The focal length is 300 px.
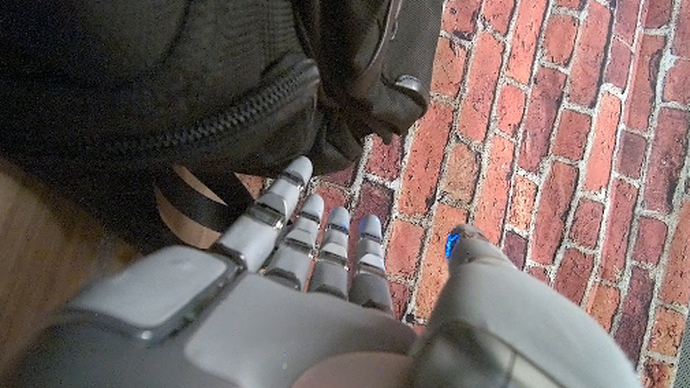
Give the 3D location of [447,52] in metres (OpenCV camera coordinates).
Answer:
(0.179, -0.224, 0.539)

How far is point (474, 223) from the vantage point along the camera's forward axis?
52.0cm

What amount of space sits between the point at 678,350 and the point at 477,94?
1.953 feet

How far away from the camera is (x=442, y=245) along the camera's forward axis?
0.513 m

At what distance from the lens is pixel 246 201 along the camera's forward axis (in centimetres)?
29.4

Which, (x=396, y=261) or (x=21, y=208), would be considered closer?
(x=21, y=208)

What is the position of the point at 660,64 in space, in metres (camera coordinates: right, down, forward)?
(0.624, -0.234, 0.593)

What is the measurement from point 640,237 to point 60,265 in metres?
0.817

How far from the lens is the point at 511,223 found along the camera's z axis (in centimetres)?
53.3

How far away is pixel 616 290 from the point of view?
1.773 feet

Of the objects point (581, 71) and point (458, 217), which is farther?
point (581, 71)

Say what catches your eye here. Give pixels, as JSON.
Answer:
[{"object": "backpack", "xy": [149, 60]}]

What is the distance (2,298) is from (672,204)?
0.897 meters

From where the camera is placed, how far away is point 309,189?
0.495m

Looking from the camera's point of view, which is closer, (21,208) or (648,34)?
(21,208)

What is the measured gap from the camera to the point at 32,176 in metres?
0.141

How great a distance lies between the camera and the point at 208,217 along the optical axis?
0.283 meters

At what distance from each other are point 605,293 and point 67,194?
75.9 cm
